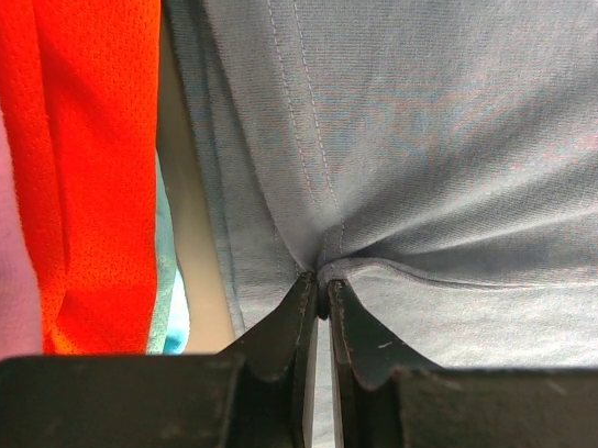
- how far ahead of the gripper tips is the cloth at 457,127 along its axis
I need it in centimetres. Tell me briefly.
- Estimated 1.2 centimetres.
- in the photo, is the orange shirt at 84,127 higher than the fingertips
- Yes.
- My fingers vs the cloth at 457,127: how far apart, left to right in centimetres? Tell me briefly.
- Around 3.5 centimetres to the right.
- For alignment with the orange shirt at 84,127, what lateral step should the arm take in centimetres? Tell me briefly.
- Looks like 5.0 centimetres to the left.
